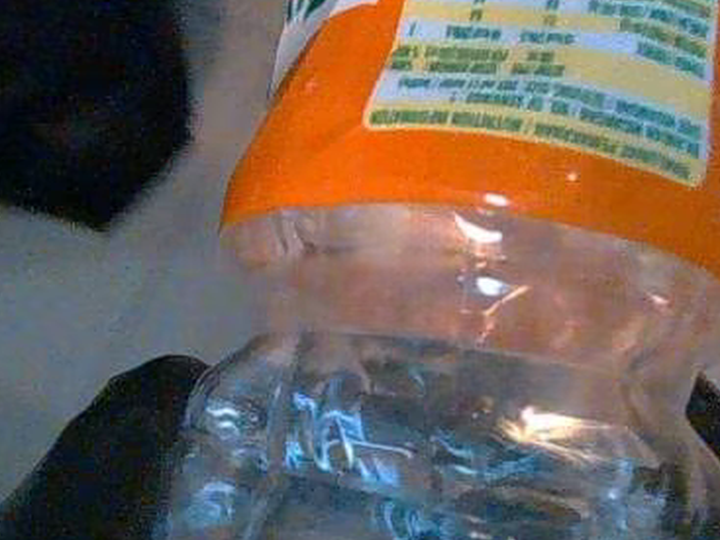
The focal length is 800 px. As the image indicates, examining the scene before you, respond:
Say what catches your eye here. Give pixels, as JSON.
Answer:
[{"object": "empty plastic bottle", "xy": [487, 299]}]

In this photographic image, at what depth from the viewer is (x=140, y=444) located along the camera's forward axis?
7.2cm

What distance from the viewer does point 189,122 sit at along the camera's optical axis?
2.688ft

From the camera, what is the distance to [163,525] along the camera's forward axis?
0.07 meters

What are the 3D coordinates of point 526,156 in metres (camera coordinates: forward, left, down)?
(0.069, -0.014, -0.010)

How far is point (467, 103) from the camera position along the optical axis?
2.81 inches

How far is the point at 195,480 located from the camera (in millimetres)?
71

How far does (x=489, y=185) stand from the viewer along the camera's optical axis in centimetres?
6.8

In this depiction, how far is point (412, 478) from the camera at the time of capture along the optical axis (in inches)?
2.66

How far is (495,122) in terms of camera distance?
2.77 inches

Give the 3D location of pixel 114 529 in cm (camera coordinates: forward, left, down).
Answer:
(6.4, 2.0, 2.1)
